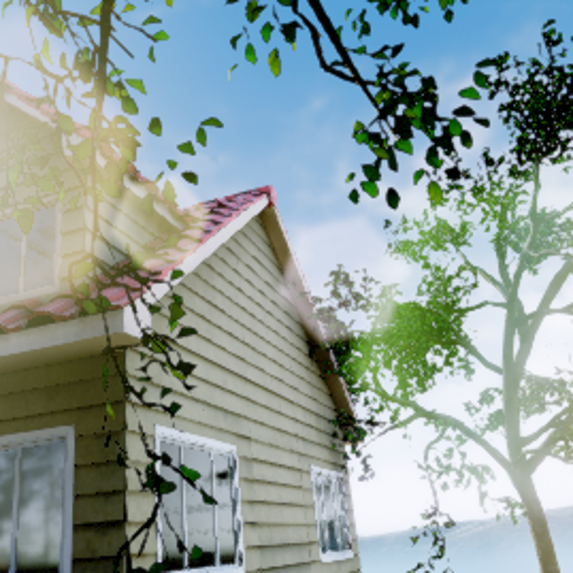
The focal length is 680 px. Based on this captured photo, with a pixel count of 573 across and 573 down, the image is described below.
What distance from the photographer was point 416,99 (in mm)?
5899

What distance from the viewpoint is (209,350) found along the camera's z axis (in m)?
8.00

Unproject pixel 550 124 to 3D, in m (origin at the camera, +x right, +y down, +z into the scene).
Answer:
(4.77, -3.00, 12.67)

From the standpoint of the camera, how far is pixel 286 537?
30.3ft

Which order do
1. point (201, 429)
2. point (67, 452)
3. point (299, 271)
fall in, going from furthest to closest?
point (299, 271) → point (201, 429) → point (67, 452)

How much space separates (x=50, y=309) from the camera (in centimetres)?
589

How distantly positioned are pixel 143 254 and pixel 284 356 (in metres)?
7.16

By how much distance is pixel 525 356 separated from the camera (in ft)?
55.2

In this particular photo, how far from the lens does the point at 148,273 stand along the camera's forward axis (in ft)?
21.4

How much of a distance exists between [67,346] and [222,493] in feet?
9.27

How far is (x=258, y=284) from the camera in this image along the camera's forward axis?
10252mm

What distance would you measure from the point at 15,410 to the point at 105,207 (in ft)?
7.47

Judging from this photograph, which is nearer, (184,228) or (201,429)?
(201,429)

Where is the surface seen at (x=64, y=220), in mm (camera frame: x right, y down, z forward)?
(-2299, -695, 6839)

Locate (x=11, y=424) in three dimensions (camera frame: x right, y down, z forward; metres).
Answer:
(-2.60, 1.28, 6.31)

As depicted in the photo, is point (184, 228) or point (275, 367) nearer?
point (184, 228)

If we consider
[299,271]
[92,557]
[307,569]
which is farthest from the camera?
[299,271]

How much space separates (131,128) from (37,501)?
3.49m

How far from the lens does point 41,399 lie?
629 cm

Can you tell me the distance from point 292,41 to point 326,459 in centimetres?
817

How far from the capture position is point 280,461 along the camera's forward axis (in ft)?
31.5

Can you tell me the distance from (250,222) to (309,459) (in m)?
3.85

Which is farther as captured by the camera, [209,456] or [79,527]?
[209,456]
